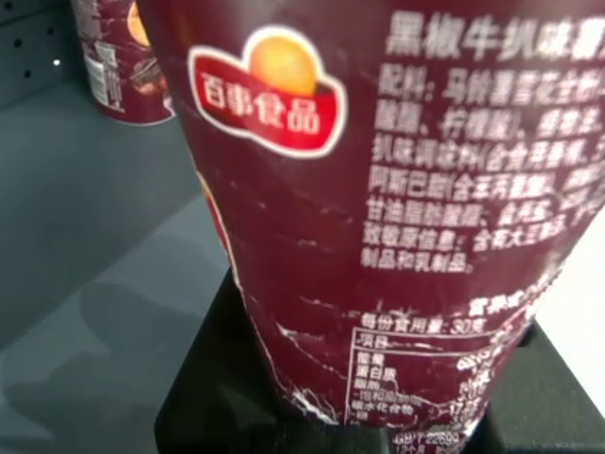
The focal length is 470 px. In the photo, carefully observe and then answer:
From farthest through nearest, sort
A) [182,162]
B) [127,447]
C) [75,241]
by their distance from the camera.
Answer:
[182,162] > [75,241] > [127,447]

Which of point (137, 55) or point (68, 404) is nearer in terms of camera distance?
point (68, 404)

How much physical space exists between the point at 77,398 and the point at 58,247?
0.093 m

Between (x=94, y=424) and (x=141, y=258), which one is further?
(x=141, y=258)

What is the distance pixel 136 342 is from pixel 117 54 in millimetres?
184

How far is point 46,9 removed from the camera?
0.329 m

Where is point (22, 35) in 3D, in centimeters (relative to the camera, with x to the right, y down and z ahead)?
(-18.9, -13.0, 32.4)

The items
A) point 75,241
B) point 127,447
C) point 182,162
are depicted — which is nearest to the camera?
point 127,447

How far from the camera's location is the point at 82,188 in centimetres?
30.9

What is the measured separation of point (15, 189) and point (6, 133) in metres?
0.053

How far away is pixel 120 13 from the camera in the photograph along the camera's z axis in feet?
0.945

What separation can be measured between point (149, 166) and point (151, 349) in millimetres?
136

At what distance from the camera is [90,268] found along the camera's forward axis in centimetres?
27.4

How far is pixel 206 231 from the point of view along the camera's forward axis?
30.7 cm

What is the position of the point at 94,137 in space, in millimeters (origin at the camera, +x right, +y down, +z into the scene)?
(-147, -63, 340)

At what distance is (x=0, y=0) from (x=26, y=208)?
13.3 cm

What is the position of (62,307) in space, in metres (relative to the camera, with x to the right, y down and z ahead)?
(-0.127, 0.043, 0.256)

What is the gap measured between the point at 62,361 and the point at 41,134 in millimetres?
171

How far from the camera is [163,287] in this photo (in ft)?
0.903

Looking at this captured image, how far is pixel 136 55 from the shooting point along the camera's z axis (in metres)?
0.312

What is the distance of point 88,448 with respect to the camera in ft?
0.710

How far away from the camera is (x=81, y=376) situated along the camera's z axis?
0.235 meters

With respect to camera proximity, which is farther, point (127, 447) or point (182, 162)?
point (182, 162)
